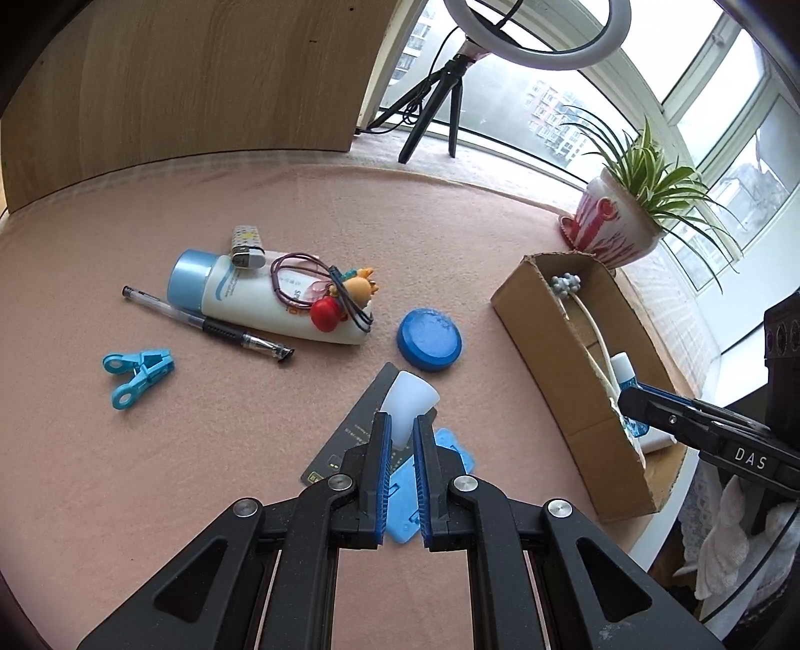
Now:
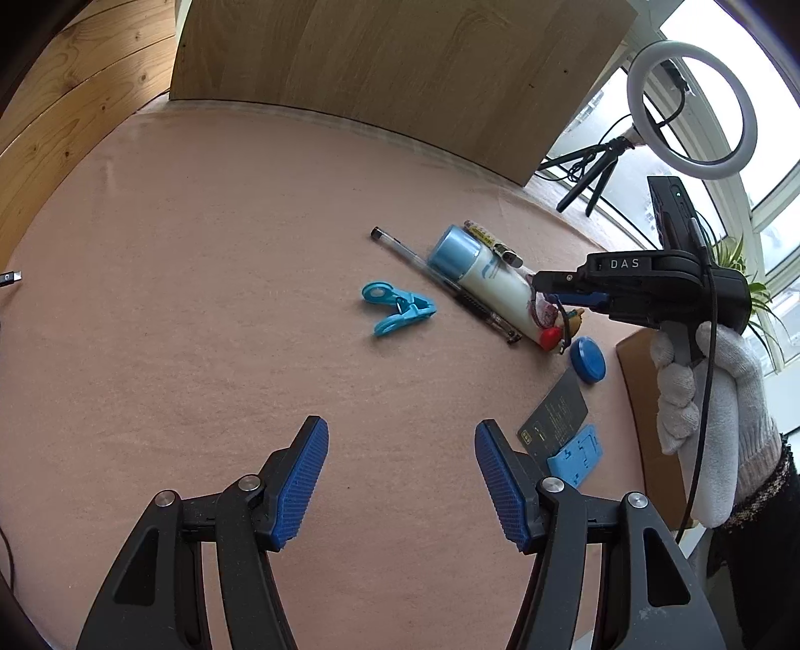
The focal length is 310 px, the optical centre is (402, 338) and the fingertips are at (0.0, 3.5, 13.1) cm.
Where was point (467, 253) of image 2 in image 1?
[197, 277]
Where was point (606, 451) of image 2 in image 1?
[487, 455]
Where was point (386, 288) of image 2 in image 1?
[117, 358]
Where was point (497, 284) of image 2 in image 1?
[240, 298]
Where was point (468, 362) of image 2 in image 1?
[219, 406]
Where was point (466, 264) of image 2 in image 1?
[199, 290]
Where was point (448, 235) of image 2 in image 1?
[176, 266]
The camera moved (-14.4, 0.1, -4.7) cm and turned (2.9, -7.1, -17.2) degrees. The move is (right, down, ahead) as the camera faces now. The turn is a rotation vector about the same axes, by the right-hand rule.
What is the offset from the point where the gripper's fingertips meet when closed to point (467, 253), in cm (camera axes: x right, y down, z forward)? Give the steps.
In image 1: (197, 277)
Lens distortion: too large to triangulate
Depth by eye: about 22.6 cm
Right of the camera: about 4.9 cm
Down from the camera: about -6.5 cm
Offset = (right, down, depth) - fingertips = (4.9, -6.5, 22.6) - (0.0, 3.5, 13.1) = (4.9, -10.0, 9.5) cm
Between the fingers? no
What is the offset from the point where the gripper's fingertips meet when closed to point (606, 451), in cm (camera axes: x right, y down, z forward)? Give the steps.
In image 1: (487, 455)
Lens distortion: too large to triangulate
Depth by eye: about 24.0 cm
Right of the camera: about 20.0 cm
Down from the camera: about 11.0 cm
Offset = (right, down, depth) - fingertips = (20.0, 11.0, 24.0) - (0.0, 3.5, 13.1) = (20.0, 7.5, 10.9) cm
Between the fingers? no
